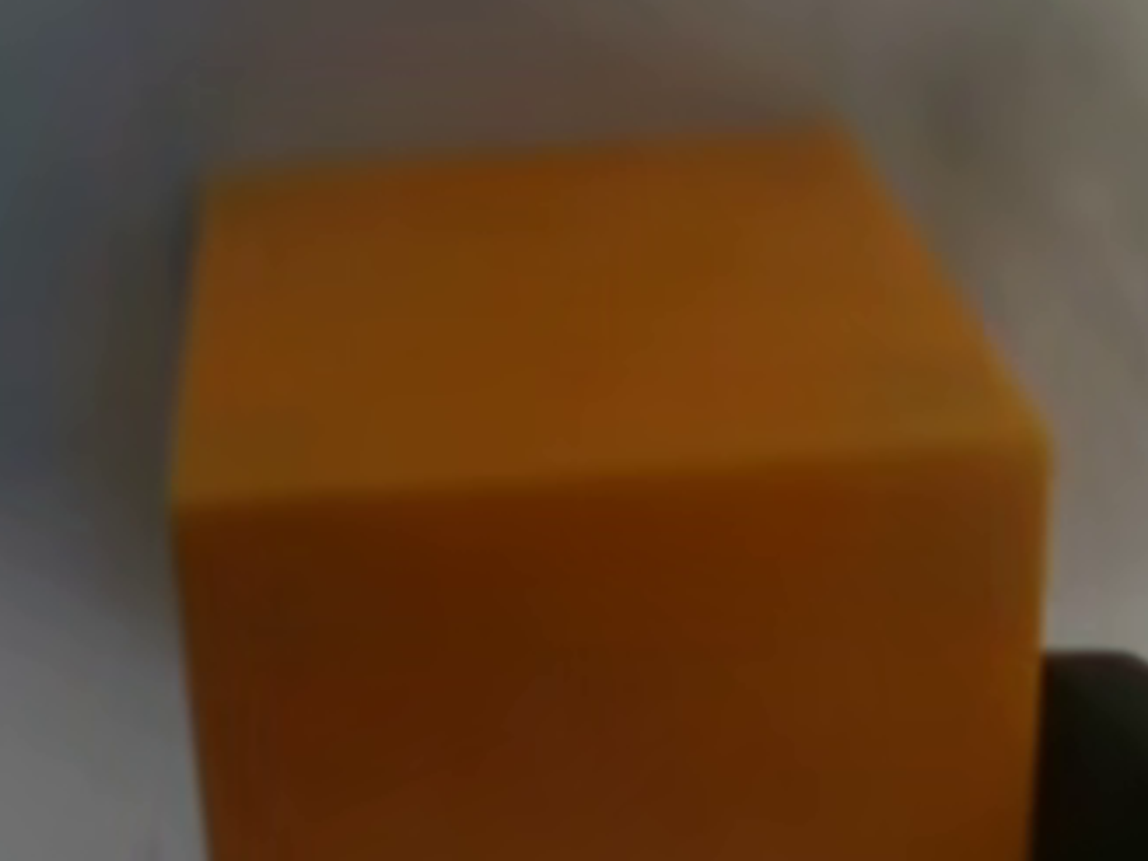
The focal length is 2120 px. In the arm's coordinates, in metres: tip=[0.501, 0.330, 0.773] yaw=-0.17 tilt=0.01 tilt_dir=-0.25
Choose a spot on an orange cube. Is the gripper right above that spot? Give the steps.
Orange cube: pixel (610, 474)
Where the gripper would land: (389, 726)
Offset right in the picture ≈ 0.010 m
Offset up in the picture ≈ 0.026 m
Picture right, in the arm's axes = (cos(yaw), sin(yaw)) = (cos(-0.17), sin(-0.17)) = (0.986, -0.169)
Picture up, in the arm's axes = (-sin(yaw), cos(yaw)) = (0.169, 0.986)
Move = offset right × picture right + offset up × picture up = 0.010 × (0.986, -0.169) + 0.026 × (0.169, 0.986) = (0.014, 0.024) m
New position = tip + move = (0.501, 0.330) + (0.014, 0.024) = (0.515, 0.354) m
Length of the move = √(0.014² + 0.024²) = 0.028 m
Lined up (within 0.02 m)? 0.028 ≥ 0.02, so no
